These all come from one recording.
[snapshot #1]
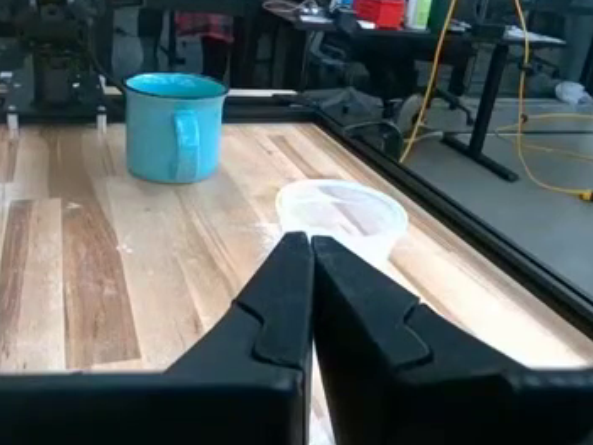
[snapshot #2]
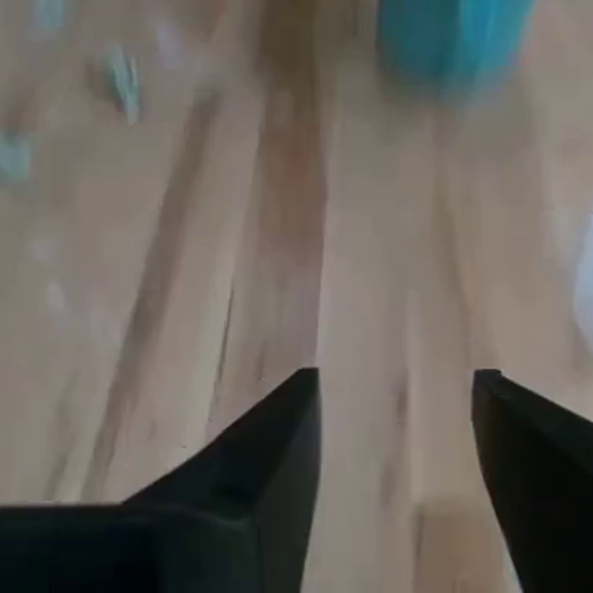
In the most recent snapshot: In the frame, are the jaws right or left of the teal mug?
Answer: left
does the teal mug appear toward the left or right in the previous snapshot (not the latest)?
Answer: left
